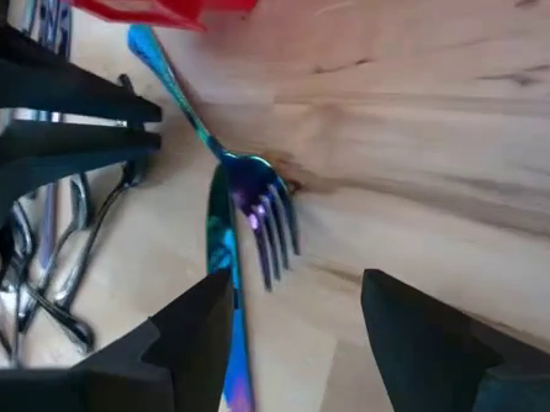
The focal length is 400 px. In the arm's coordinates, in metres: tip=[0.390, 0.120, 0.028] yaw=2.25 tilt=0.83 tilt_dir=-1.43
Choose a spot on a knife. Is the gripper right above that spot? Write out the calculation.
Knife: pixel (220, 225)
Spot straight below the gripper: (371, 273)
Offset right in the image ≈ -0.077 m
Offset up in the image ≈ 0.017 m
Image right, in the arm's axes = (cos(yaw), sin(yaw)) = (cos(2.25), sin(2.25)) = (-0.628, 0.778)
Image up, in the arm's axes = (-sin(yaw), cos(yaw)) = (-0.778, -0.628)
Move = offset right · image right + offset up · image up = -0.077 · (-0.628, 0.778) + 0.017 · (-0.778, -0.628) = (0.035, -0.071) m
New position = tip + move = (0.390, 0.120) + (0.035, -0.071) = (0.425, 0.049) m
Length of the move = √(0.035² + (-0.071)²) = 0.079 m
Lined up (within 0.02 m)? 0.079 ≥ 0.02, so no
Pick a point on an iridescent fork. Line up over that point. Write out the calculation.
Iridescent fork: pixel (260, 195)
Spot straight below the gripper: (371, 273)
Offset right in the image ≈ -0.052 m
Offset up in the image ≈ 0.030 m
Image right, in the arm's axes = (cos(yaw), sin(yaw)) = (cos(2.25), sin(2.25)) = (-0.628, 0.778)
Image up, in the arm's axes = (-sin(yaw), cos(yaw)) = (-0.778, -0.628)
Move = offset right · image right + offset up · image up = -0.052 · (-0.628, 0.778) + 0.030 · (-0.778, -0.628) = (0.009, -0.059) m
New position = tip + move = (0.390, 0.120) + (0.009, -0.059) = (0.399, 0.061) m
Length of the move = √(0.009² + (-0.059)²) = 0.060 m
Lined up already (within 0.02 m)? 0.060 ≥ 0.02, so no
